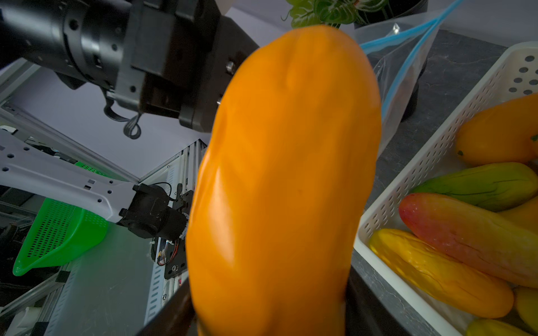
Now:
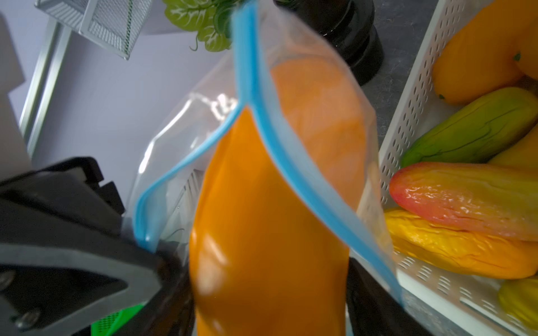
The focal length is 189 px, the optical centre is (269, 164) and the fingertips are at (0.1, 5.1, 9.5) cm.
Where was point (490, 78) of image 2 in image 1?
[506, 152]
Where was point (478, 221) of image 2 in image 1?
[474, 250]
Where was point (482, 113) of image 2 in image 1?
[493, 174]
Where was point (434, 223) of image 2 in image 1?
[430, 247]
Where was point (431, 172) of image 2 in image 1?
[443, 199]
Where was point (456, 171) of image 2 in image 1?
[465, 205]
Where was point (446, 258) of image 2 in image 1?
[432, 280]
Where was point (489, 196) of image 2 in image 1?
[490, 231]
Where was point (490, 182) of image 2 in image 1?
[493, 221]
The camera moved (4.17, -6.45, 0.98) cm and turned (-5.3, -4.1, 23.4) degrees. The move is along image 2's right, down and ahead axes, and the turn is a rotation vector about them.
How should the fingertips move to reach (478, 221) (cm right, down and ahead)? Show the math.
In image 1: (474, 250)
Lens distortion: small
Corrected for the turn = (474, 250) rotated by (5.3, 4.1, -23.4) degrees = (517, 141)
Parallax in y = 141 - 221 = -80 px
Pixels from centre = 141 - 164 = -23 px
Depth = (focal length * move down - pixels from centre * move ahead) / parallax = (189 * (-6.45) - (-23) * 0.98) / (-80) = (-1219.05 - (-22.54)) / (-80) = -1196.51 / (-80) = 15.0 cm
Right of the camera ~ 16.7 cm
Down from the camera ~ 4.3 cm
From the fingertips = (right, down, depth) - fingertips = (16.7, 4.3, 15.0) - (0.1, 5.1, 9.5) = (16.6, -0.8, 5.5) cm
Between the fingers? no
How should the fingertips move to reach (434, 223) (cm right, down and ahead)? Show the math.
In image 1: (430, 247)
Lens distortion: small
Corrected for the turn = (430, 247) rotated by (5.3, 4.1, -23.4) degrees = (469, 157)
Parallax in y = 157 - 223 = -66 px
Pixels from centre = 157 - 164 = -7 px
Depth = (focal length * move down - pixels from centre * move ahead) / parallax = (189 * (-6.45) - (-7) * 0.98) / (-66) = (-1219.05 - (-6.86)) / (-66) = -1212.19 / (-66) = 18.4 cm
Right of the camera ~ 16.1 cm
Down from the camera ~ 5.4 cm
From the fingertips = (right, down, depth) - fingertips = (16.1, 5.4, 18.4) - (0.1, 5.1, 9.5) = (16.0, 0.3, 8.9) cm
Between the fingers? no
